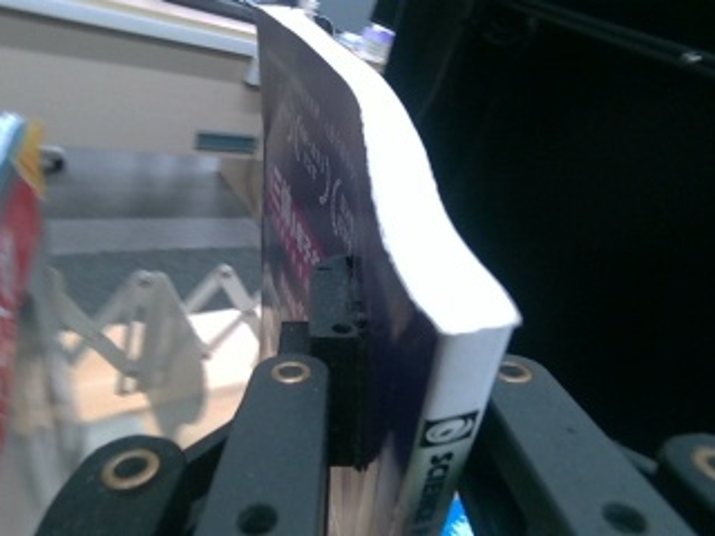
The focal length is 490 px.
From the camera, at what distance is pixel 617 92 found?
1241 mm

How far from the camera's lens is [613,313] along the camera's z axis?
125.8 cm

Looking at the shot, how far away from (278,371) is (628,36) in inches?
53.80

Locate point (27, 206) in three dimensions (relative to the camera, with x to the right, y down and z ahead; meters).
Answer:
(-0.163, -0.031, 0.227)

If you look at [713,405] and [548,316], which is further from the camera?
[548,316]

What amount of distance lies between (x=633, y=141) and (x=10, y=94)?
1577 mm

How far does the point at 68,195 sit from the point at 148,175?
1.258 ft

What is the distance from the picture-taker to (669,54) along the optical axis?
1088 mm

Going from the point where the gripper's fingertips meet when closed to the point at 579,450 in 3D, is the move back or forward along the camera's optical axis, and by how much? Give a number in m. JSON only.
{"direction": "back", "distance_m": 0.054}

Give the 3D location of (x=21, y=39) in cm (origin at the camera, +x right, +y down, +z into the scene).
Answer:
(-83.0, -56.6, 112.6)

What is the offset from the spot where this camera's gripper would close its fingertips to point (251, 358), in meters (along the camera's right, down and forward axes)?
(-0.120, 0.094, 0.420)

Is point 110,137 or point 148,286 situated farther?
point 110,137

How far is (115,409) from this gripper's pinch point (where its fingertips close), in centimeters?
39.3

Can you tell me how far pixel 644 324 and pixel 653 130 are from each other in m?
0.46

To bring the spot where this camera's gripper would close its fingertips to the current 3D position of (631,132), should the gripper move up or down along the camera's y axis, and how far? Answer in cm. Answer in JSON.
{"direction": "up", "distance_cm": 33.5}

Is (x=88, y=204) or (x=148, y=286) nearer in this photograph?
(x=148, y=286)

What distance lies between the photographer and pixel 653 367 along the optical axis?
1.18 meters

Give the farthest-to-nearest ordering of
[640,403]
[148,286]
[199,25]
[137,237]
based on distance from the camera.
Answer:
[137,237], [199,25], [640,403], [148,286]

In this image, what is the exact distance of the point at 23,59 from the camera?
1155 mm

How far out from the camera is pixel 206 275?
163.0 centimetres

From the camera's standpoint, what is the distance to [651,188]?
1.19 meters

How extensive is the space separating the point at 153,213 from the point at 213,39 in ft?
2.43

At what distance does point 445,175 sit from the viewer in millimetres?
1711

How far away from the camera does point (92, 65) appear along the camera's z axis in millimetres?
1252

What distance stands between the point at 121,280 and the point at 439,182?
1103 millimetres

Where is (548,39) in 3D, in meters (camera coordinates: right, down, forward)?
(0.539, -0.651, 1.414)

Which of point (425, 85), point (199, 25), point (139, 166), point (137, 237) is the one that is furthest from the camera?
point (139, 166)
